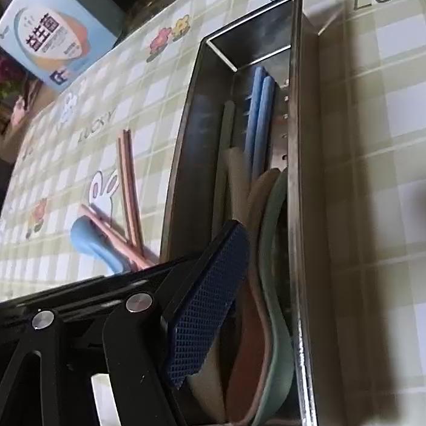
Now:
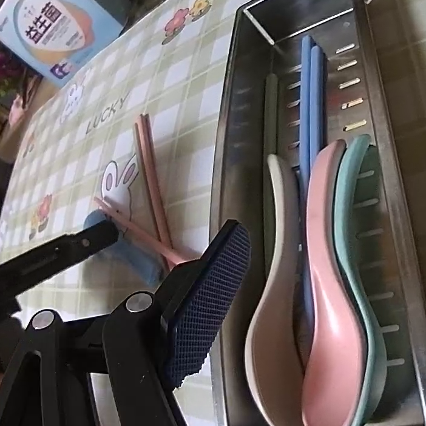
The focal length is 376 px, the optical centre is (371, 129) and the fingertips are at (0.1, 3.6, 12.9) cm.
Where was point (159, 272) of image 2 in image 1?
[131, 278]
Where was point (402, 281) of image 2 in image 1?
[294, 299]
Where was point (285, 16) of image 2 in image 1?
[246, 45]
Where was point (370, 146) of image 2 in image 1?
[287, 180]
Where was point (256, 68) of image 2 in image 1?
[219, 94]
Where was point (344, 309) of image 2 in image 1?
[258, 318]
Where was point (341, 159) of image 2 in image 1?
[272, 187]
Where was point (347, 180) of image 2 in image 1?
[274, 207]
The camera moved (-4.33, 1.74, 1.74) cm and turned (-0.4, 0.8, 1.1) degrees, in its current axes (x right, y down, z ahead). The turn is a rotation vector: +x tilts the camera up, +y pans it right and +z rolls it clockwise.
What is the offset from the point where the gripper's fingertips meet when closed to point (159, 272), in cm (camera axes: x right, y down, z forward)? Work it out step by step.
In image 1: (131, 278)
Lens distortion: too large to triangulate
Depth ≈ 21.1 cm
Right of the camera ≈ -14.3 cm
Down from the camera ≈ 9.7 cm
From the fingertips = (right, down, depth) - fingertips = (-14.3, 9.7, 21.1) - (0.1, 3.6, 12.9) = (-14.4, 6.1, 8.2) cm
Is that point where the fingertips would close? no
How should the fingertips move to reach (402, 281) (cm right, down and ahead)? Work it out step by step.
In image 1: (294, 299)
Lens distortion: too large to triangulate
Depth ≈ 12.2 cm
Right of the camera ≈ 1.1 cm
Down from the camera ≈ 5.2 cm
From the fingertips = (right, down, depth) - fingertips = (1.1, 5.2, 12.2) - (0.1, 3.6, 12.9) = (1.0, 1.6, -0.7) cm
Is that point where the fingertips would close? maybe
